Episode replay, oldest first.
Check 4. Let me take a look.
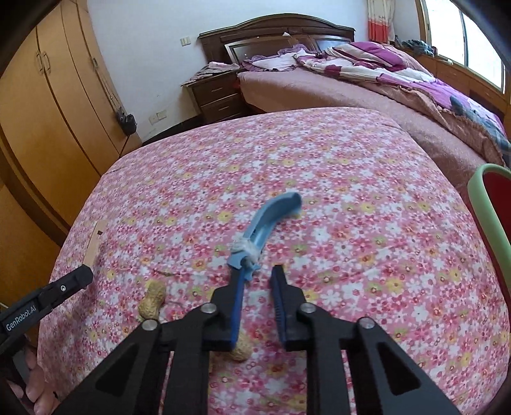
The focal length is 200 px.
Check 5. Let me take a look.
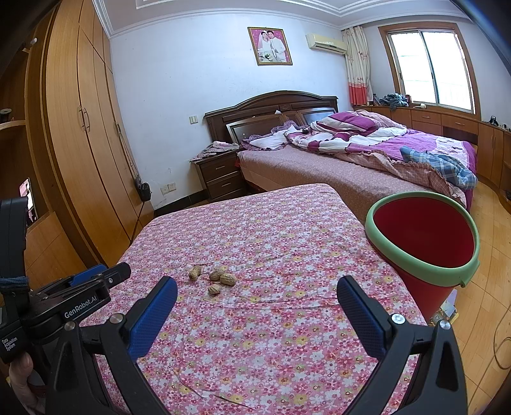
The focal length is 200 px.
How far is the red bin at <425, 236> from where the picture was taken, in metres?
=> 0.331 meters
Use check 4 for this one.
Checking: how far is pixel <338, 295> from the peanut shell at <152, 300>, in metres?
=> 0.125 meters
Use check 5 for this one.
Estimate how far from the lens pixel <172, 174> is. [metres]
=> 2.023 meters
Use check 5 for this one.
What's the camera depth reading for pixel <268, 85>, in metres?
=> 2.089 meters
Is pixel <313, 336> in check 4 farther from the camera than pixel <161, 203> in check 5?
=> nope
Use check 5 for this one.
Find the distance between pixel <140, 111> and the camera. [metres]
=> 1.597 meters
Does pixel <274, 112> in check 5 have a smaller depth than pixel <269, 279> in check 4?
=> nope
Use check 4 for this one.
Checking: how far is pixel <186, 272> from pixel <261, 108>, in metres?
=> 1.489 meters
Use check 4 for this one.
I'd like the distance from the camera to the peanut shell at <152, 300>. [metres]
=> 0.117 meters
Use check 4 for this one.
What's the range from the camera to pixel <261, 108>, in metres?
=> 1.320 meters
